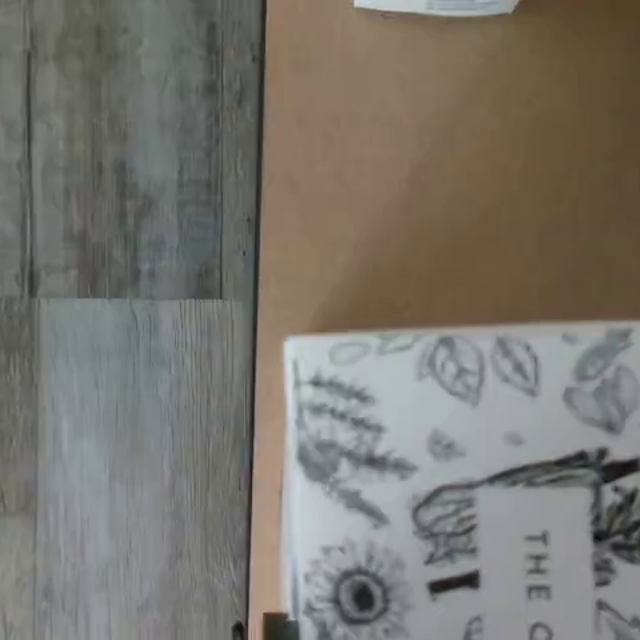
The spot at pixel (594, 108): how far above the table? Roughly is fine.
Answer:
Roughly 0 mm
